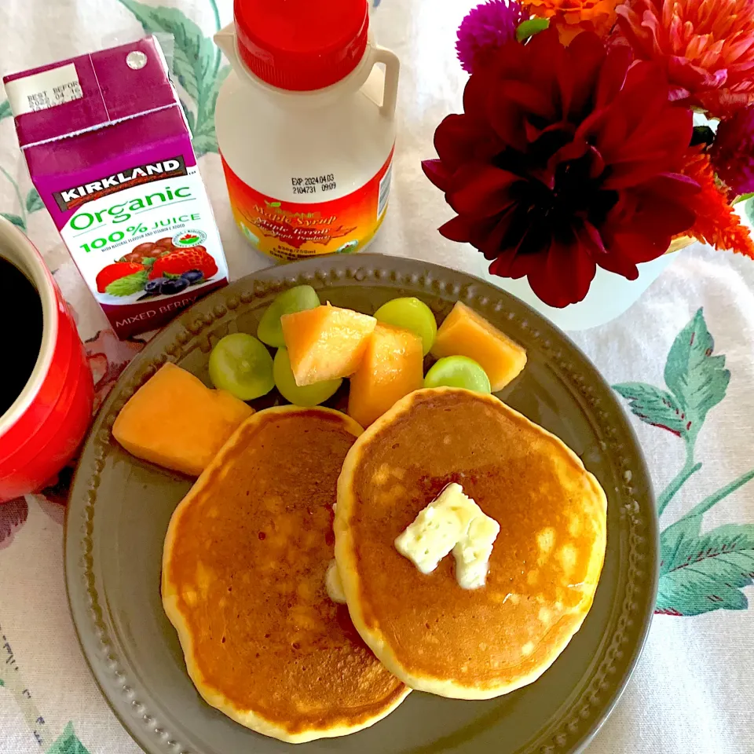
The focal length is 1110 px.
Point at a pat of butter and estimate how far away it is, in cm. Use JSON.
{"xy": [450, 536], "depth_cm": 41.9}
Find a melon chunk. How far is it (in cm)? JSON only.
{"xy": [178, 420], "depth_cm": 45.9}
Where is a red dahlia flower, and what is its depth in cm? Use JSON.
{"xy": [564, 164], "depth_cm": 38.7}
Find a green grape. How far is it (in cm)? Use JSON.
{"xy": [242, 366], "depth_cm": 47.0}
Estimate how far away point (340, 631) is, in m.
0.44
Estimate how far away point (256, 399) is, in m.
0.48
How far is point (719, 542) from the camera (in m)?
0.49
